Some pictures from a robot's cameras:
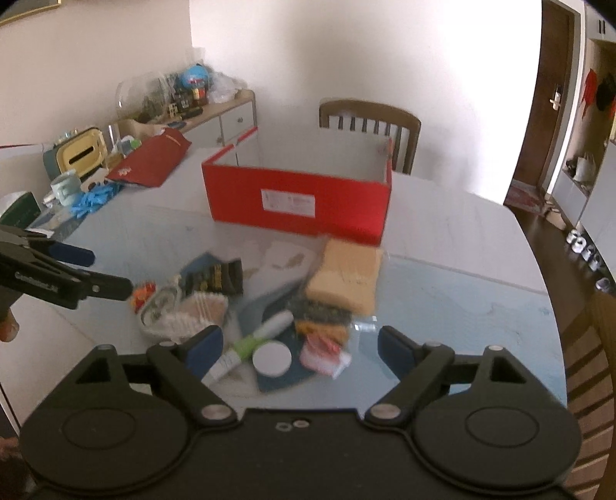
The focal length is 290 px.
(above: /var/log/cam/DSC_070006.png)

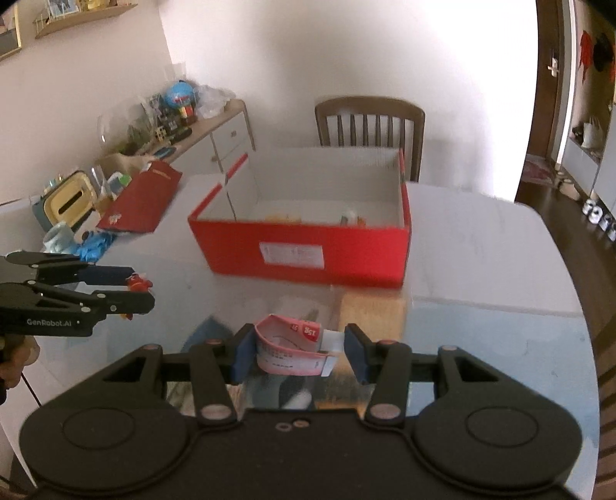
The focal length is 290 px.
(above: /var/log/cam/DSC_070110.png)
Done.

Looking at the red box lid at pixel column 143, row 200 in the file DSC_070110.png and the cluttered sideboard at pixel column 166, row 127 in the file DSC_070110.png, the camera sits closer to the red box lid.
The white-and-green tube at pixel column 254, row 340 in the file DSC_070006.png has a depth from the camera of 282 millimeters.
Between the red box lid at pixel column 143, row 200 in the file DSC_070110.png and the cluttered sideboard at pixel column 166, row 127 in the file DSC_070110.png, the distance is 626 millimeters.
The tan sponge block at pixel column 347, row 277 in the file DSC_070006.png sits 336 millimeters from the camera.
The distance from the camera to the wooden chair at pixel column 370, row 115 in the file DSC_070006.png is 1089 millimeters.
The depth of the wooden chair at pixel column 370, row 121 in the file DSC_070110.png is 1068 millimeters.
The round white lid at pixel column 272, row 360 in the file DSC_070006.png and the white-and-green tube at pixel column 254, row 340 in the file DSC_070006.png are 27 millimeters apart.
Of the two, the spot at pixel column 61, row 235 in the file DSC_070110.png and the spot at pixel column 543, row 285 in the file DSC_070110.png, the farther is the spot at pixel column 61, row 235 in the file DSC_070110.png.
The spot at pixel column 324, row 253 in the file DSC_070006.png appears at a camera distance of 372 millimeters.
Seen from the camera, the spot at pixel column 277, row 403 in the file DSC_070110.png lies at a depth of 274 millimeters.
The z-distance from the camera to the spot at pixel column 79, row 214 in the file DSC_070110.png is 648 millimeters.
